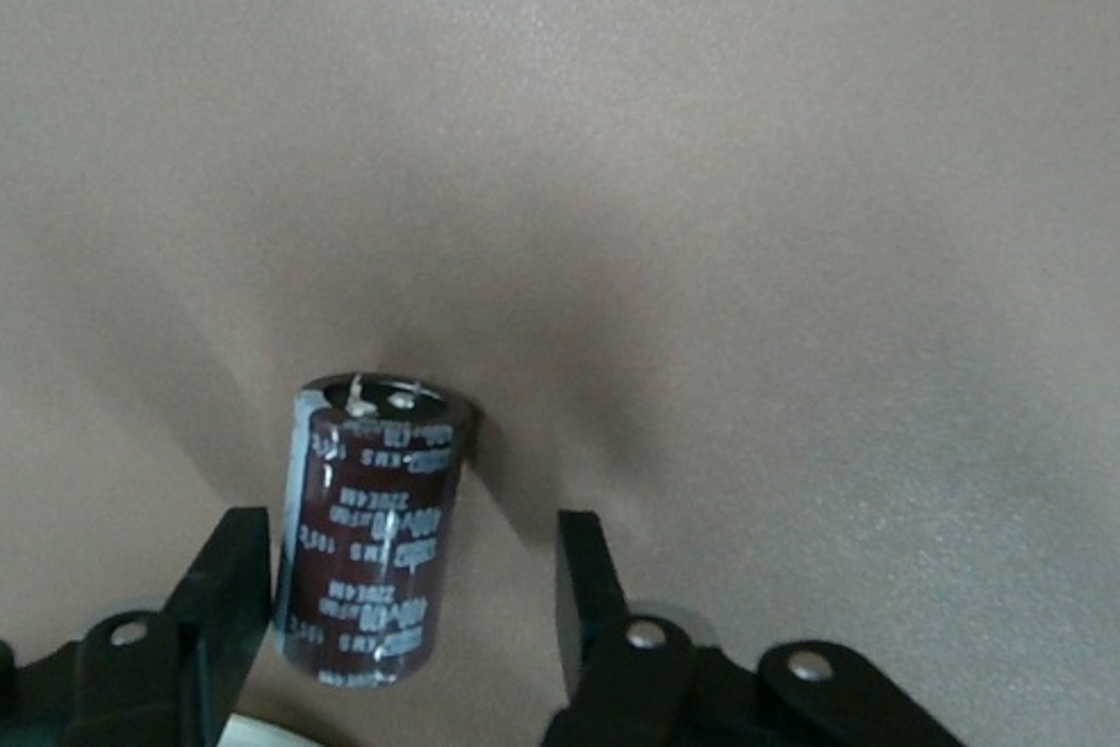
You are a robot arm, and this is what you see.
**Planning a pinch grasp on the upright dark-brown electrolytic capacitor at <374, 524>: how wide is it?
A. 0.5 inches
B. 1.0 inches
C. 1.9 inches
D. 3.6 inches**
B

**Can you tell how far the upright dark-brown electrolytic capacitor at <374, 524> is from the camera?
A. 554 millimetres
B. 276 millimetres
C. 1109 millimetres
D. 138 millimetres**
D

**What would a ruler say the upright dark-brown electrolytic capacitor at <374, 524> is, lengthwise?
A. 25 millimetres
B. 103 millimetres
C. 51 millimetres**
C

